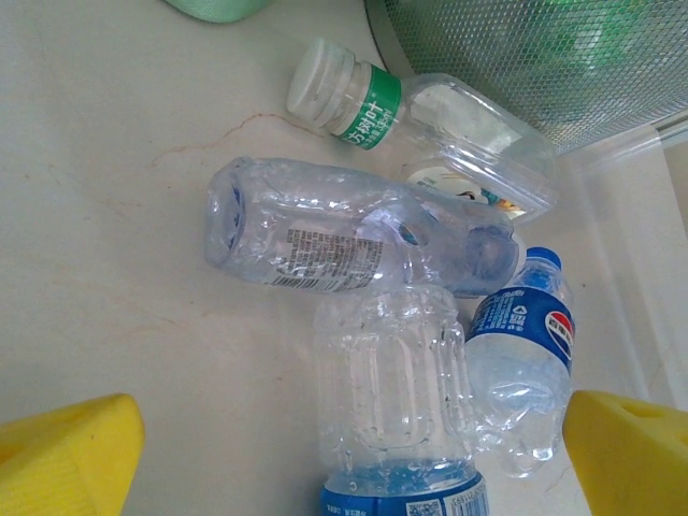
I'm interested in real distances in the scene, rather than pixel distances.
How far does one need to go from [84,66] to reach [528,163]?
0.23 meters

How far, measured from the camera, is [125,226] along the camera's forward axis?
0.522 feet

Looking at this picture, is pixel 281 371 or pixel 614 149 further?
pixel 614 149

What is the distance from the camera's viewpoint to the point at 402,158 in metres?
0.22

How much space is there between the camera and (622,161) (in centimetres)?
54.7

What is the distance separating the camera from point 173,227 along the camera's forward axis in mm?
170

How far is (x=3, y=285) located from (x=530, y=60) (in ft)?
0.86

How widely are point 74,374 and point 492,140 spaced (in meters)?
0.23

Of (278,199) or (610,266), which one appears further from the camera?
(610,266)

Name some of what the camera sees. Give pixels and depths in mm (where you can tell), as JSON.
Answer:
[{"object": "crushed clear bottle", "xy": [312, 232]}, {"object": "clear blue-labelled bottle", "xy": [392, 398]}, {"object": "Pepsi-labelled bottle", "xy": [527, 355], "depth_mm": 204}]

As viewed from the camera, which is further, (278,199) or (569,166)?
(569,166)

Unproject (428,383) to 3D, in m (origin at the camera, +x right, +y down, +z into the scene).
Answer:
(0.031, 0.047, 0.158)

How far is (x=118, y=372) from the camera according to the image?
5.71 inches

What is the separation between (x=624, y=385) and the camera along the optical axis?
0.38 m

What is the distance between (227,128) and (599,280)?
373 millimetres

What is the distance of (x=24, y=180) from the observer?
14.3 cm

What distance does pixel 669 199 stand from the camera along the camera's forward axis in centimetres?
63.3

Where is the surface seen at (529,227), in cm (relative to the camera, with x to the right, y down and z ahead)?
(15.3, -2.5, 34.8)
